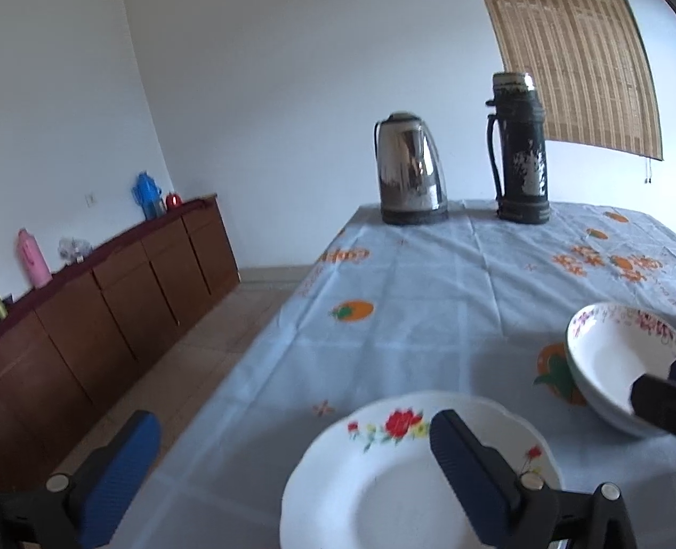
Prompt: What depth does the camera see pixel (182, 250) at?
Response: 80.6 inches

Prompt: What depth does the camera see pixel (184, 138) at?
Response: 87.9 inches

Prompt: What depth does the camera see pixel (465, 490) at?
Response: 2.9 inches

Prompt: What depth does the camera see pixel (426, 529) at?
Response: 6.0 inches

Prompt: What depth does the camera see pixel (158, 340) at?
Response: 70.8 inches

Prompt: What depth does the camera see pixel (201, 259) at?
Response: 87.9 inches

